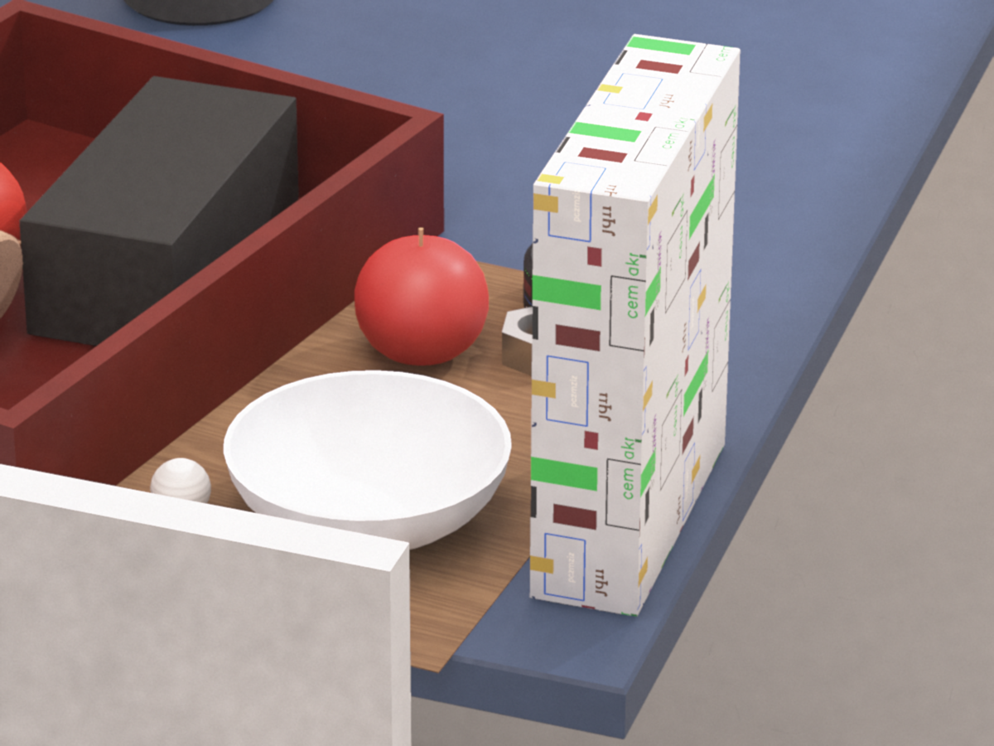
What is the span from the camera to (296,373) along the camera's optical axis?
6.704 feet

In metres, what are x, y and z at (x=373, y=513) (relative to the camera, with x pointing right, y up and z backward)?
(-0.062, -0.071, -1.915)

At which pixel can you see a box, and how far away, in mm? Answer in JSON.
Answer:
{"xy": [155, 204], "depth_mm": 2048}

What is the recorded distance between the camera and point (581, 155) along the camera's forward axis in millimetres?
1765

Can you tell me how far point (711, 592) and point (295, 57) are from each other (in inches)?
37.85

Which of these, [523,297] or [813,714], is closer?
[523,297]

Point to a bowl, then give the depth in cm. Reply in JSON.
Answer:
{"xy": [369, 454], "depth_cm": 195.5}

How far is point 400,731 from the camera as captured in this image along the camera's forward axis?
4.659 ft

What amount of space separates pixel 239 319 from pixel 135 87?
0.926 ft

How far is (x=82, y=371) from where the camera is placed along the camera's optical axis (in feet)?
6.219

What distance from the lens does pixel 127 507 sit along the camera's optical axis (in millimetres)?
1410

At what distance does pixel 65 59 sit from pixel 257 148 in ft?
0.665

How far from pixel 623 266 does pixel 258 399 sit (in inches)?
10.49

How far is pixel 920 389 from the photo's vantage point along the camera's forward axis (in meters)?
3.501

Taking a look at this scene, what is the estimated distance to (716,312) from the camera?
1.910 m

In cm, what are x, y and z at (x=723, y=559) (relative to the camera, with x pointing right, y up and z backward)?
(19.4, -16.0, -325.3)

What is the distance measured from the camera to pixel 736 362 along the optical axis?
2.056 metres

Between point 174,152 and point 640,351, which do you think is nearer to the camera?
point 640,351

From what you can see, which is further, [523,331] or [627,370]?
[523,331]
